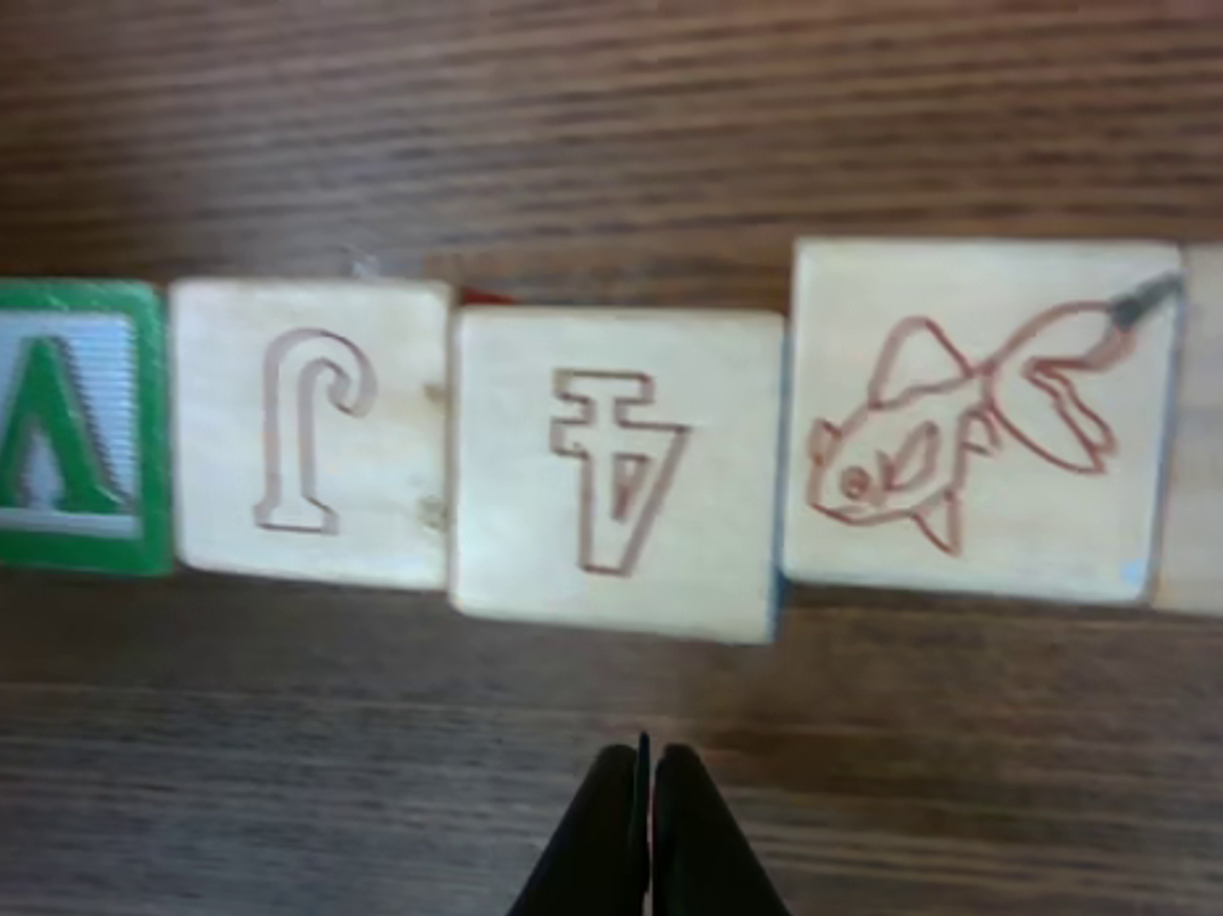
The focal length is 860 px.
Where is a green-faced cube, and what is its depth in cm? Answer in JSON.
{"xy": [46, 364], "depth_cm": 8.6}
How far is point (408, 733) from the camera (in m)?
0.115
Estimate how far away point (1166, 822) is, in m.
0.098
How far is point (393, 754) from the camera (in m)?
0.116
